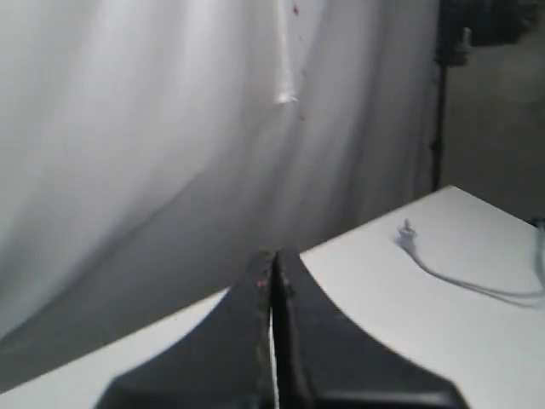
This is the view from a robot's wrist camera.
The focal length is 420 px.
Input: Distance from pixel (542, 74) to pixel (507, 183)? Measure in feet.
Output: 1.3 feet
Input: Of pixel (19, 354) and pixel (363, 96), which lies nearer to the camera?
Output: pixel (19, 354)
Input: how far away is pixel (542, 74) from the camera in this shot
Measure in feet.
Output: 4.3 feet
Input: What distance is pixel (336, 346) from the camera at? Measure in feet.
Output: 0.2 feet
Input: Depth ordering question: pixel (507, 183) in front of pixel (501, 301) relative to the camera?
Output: no
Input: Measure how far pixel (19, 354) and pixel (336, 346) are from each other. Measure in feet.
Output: 3.2 feet
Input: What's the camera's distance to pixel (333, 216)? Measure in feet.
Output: 4.4 feet
